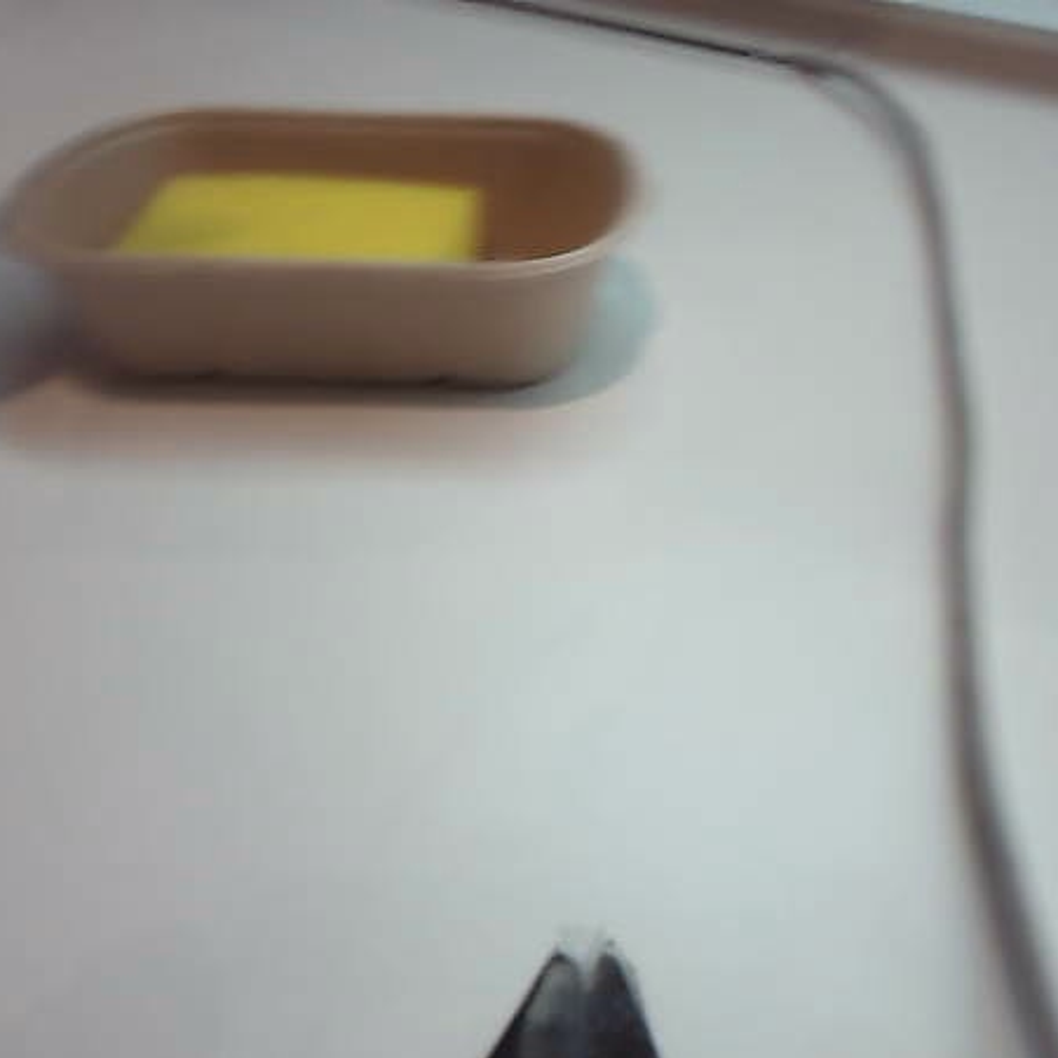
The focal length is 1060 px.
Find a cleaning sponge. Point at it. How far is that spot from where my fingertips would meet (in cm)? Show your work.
Where the fingertips would meet: pixel (577, 975), depth ≈ 9.6 cm
Cleaning sponge: pixel (303, 219), depth ≈ 35.1 cm
Forward = object depth − fingertip depth = 35.1 − 9.6 = 25.5 cm
Right of the fingertips ≈ -11.4 cm
Down from the fingertips ≈ -14.9 cm
Straight-line distance = √(forward² + right² + down²) = √(25.5² + (-11.4)² + (-14.9)²) = 31.7 cm
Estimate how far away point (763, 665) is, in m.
0.25
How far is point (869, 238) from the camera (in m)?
0.41
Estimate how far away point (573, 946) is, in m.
0.20
